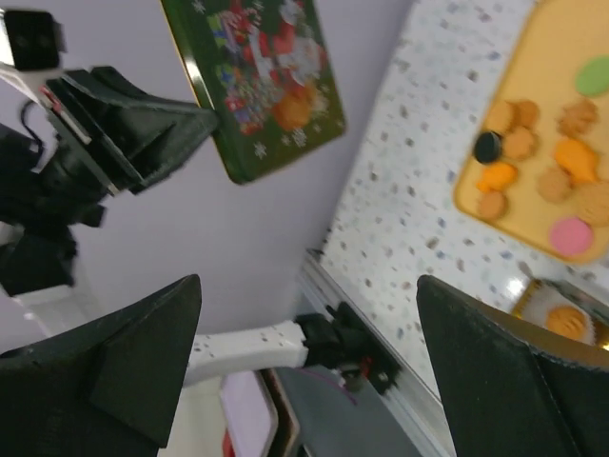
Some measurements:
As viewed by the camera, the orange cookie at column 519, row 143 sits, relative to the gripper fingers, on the right.
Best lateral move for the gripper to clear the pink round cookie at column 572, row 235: left.
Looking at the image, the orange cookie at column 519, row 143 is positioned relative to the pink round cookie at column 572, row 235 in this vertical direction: up.
